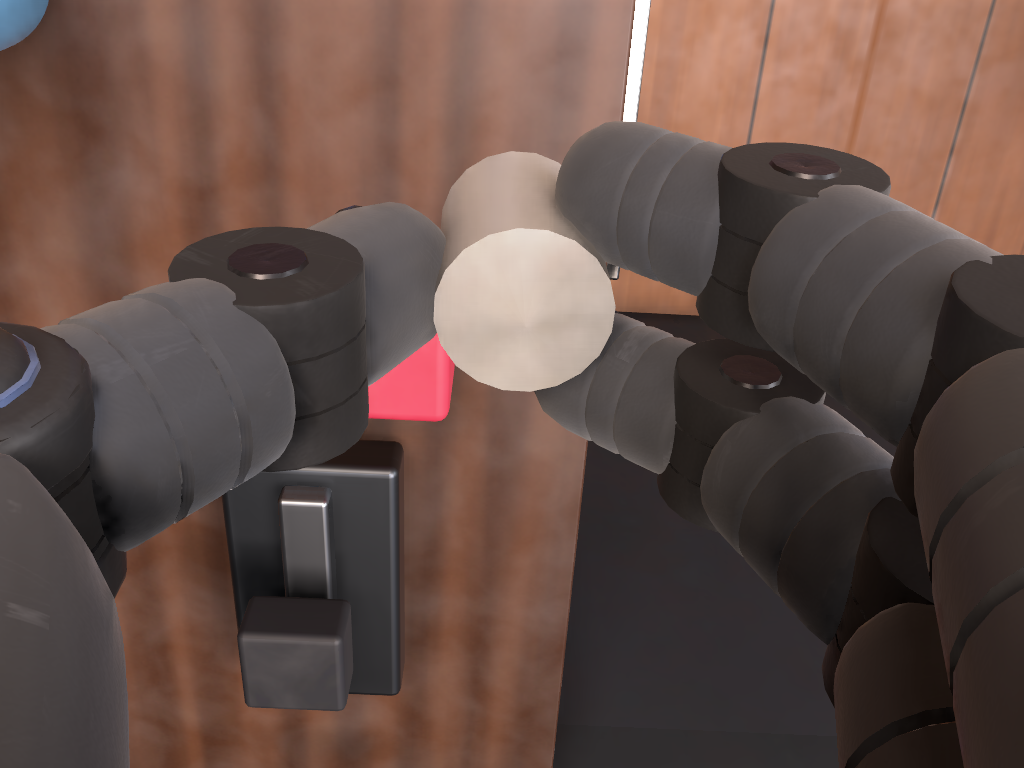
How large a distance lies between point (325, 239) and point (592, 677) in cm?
75.8

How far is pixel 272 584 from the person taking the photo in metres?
0.516

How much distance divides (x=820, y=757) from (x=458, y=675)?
0.352m

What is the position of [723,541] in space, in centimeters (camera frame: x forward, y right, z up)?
(100.1, 21.7, -16.2)

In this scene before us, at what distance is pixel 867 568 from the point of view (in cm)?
10.7

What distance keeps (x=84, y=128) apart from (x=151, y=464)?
1.234 ft

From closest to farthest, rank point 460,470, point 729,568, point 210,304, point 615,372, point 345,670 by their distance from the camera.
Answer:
point 210,304 → point 615,372 → point 345,670 → point 460,470 → point 729,568

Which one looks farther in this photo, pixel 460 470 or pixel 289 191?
pixel 460 470

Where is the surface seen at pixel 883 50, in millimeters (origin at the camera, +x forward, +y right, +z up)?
(1271, 484, 434)

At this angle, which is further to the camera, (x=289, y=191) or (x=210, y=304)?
(x=289, y=191)

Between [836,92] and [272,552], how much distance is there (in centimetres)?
107.9

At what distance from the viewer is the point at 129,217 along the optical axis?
44.6 cm

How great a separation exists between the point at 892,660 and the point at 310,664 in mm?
403

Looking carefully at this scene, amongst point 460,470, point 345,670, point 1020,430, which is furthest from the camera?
point 460,470

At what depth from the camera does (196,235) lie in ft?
1.477

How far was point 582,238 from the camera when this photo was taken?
137 millimetres

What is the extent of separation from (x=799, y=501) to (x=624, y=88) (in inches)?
12.90

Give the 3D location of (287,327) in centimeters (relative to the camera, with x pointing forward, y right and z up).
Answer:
(11.6, -2.7, 0.7)

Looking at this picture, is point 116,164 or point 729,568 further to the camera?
point 729,568

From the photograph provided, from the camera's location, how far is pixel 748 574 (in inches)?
37.75

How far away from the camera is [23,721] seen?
64mm

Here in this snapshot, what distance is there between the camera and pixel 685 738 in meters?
0.782

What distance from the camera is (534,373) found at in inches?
5.63
